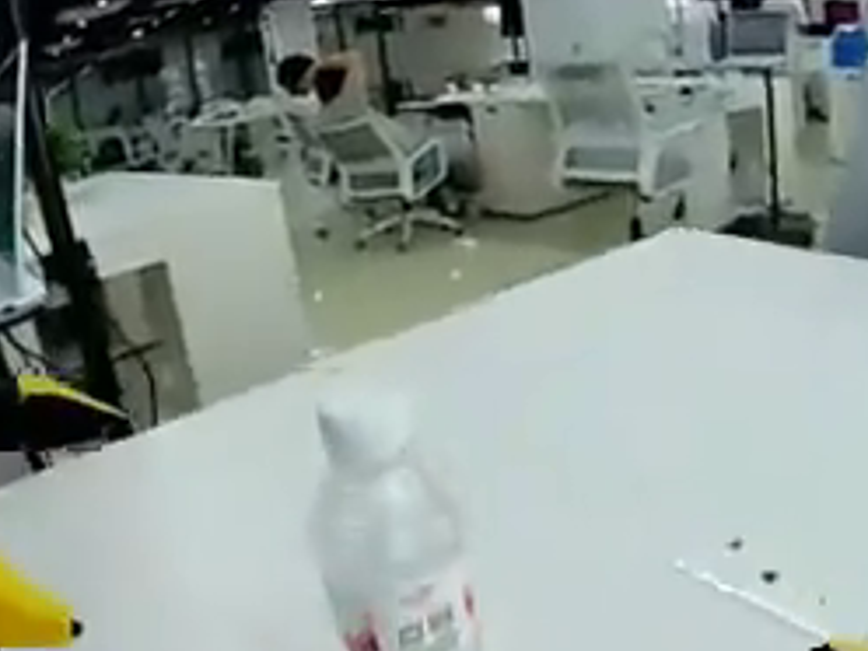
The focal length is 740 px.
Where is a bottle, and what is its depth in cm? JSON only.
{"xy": [383, 523], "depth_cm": 26.8}
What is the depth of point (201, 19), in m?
5.358
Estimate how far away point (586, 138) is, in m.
3.246
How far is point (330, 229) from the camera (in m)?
4.858
